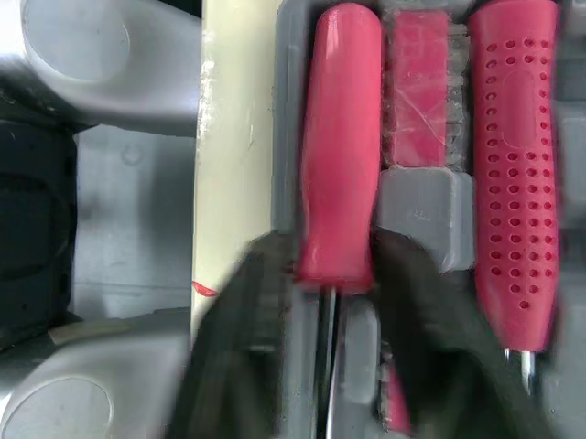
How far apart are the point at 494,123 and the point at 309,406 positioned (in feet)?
0.315

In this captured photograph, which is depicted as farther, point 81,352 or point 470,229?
point 81,352

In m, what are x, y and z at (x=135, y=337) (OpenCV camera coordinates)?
(-0.110, 0.083, 0.251)

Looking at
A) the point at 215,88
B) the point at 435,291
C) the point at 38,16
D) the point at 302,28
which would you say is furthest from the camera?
the point at 38,16

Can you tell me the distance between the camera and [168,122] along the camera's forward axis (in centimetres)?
26.7

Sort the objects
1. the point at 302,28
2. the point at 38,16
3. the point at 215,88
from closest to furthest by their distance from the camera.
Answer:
the point at 302,28 → the point at 215,88 → the point at 38,16

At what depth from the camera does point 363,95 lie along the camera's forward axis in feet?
0.308

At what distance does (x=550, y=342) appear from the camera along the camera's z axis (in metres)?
0.097

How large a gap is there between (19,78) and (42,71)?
0.015 meters

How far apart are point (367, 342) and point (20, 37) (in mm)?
237

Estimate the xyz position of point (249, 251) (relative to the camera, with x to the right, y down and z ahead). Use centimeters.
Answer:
(-1.0, 0.7, 8.3)

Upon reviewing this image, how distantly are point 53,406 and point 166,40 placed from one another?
24.1cm

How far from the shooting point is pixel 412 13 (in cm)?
10.0

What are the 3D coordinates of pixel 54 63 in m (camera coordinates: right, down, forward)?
(-0.136, -0.091, 0.204)

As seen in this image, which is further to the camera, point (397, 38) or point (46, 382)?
point (46, 382)

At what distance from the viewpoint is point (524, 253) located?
9.4 cm

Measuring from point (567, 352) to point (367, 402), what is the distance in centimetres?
5.6

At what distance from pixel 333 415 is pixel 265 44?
117mm

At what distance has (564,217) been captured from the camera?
10.2 centimetres

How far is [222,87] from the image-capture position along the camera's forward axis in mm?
119

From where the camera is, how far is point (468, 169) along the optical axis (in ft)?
0.341

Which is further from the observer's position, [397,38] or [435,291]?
[397,38]

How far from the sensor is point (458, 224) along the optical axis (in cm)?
9.7
